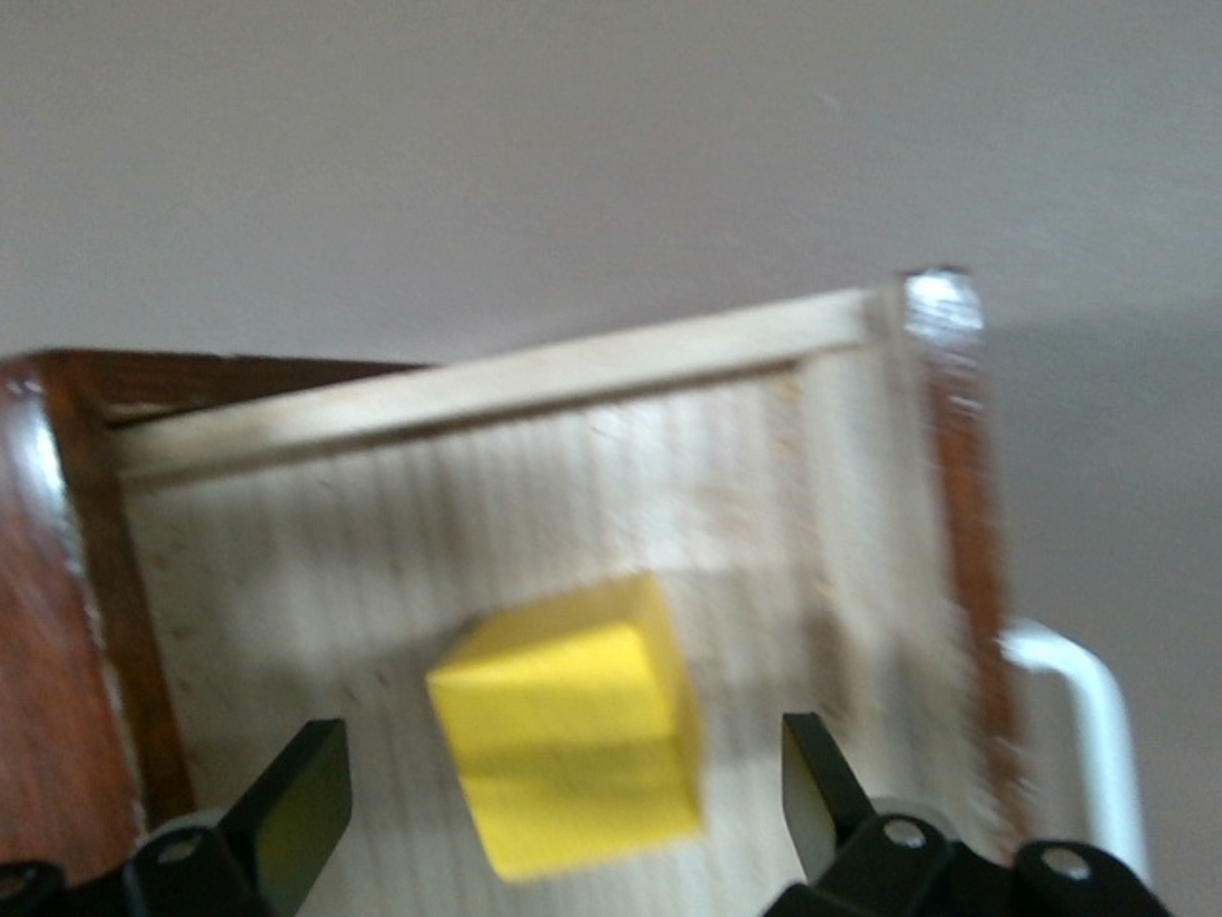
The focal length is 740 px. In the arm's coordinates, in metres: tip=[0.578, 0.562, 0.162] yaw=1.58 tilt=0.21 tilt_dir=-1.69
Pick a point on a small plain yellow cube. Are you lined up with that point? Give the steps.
Small plain yellow cube: pixel (569, 726)
Spot straight below the gripper: (567, 730)
Offset right in the picture ≈ 0.005 m
Offset up in the picture ≈ 0.008 m
Picture right, in the arm's axes = (cos(yaw), sin(yaw)) = (cos(1.58), sin(1.58)) = (-0.009, 1.000)
Picture up, in the arm's axes = (-sin(yaw), cos(yaw)) = (-1.000, -0.009)
Move = offset right × picture right + offset up × picture up = 0.005 × (-0.009, 1.000) + 0.008 × (-1.000, -0.009) = (-0.008, 0.005) m
New position = tip + move = (0.578, 0.562) + (-0.008, 0.005) = (0.570, 0.567) m
Length of the move = √((-0.008)² + 0.005²) = 0.009 m
Lined up (within 0.02 m)? 0.009 < 0.02, so yes
